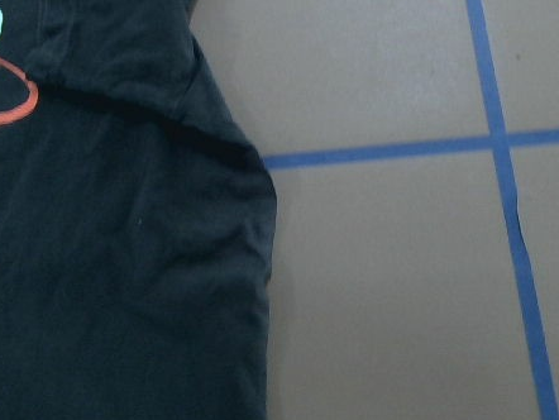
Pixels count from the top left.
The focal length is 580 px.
[INFO] proximity winner the surface at column 49, row 8 vs the surface at column 299, row 340: the surface at column 299, row 340
[INFO] Euclidean the surface at column 154, row 44–the surface at column 311, row 5: 10.8 centimeters
[INFO] the surface at column 154, row 44 observed depth: 37.6 centimeters
[INFO] the surface at column 538, row 308 range from camera: 32.0 centimeters
[INFO] true distance the surface at column 538, row 308 to the surface at column 94, row 218: 26.3 centimeters
[INFO] the surface at column 339, row 28 depth (from camera): 38.6 centimeters
